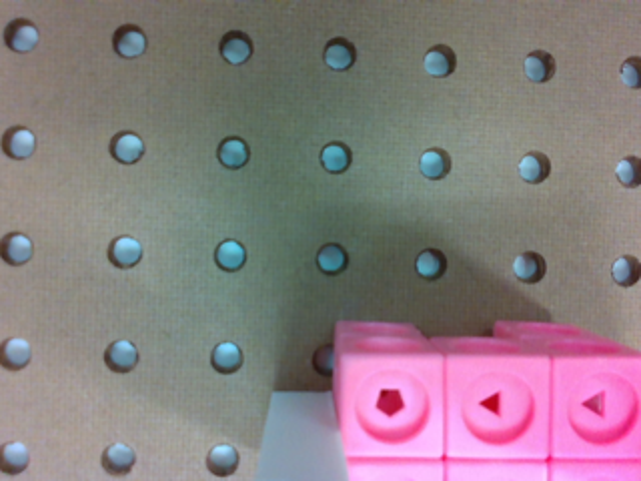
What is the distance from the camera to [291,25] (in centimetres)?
15.1

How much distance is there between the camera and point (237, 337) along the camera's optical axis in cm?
15.3

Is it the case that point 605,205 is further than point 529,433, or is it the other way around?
point 605,205

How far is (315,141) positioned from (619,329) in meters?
0.092

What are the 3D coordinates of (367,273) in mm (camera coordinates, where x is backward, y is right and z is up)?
(-154, 11, -9)

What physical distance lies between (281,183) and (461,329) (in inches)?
2.31

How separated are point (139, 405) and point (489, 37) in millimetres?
126

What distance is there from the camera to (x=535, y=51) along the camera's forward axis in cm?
15.6

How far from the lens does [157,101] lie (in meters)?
0.150

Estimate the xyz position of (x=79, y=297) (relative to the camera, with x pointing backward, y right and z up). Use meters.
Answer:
(-0.150, -0.059, -0.014)

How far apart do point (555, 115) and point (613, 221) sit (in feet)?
0.102

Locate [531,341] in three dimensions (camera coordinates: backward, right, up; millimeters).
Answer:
(-132, 45, -22)

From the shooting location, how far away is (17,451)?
152mm

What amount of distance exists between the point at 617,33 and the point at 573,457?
0.348ft

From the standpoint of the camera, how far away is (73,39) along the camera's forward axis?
0.148m

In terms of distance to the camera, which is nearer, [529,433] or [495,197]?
[529,433]

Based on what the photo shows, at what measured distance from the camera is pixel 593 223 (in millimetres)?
158

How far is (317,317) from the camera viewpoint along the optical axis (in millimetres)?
154

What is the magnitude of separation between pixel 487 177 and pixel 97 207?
97 mm

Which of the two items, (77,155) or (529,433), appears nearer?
(529,433)

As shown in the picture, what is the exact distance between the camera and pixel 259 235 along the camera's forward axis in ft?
0.499
